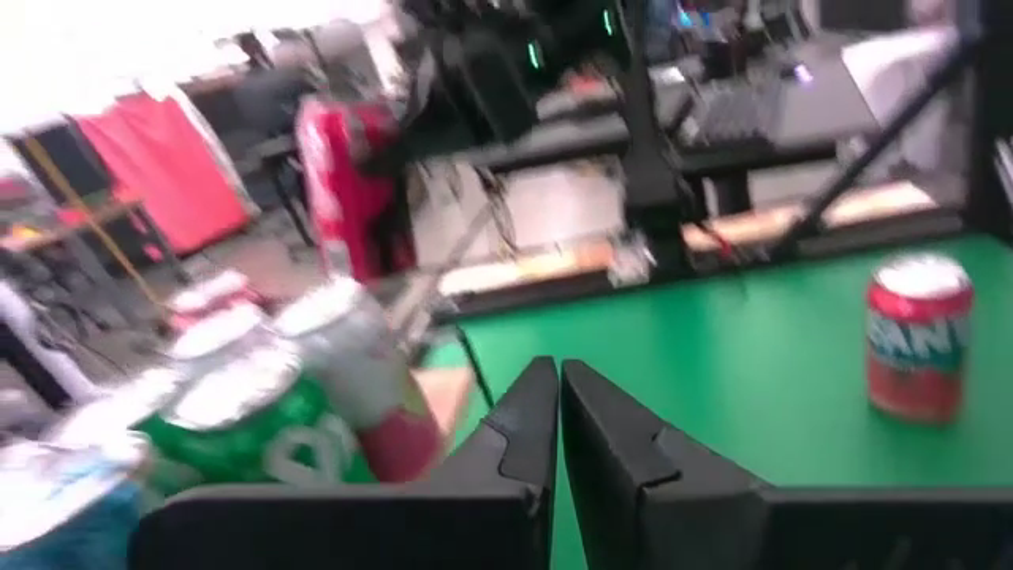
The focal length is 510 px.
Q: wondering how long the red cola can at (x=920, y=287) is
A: 5.2 in
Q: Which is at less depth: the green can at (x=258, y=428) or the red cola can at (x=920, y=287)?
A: the green can
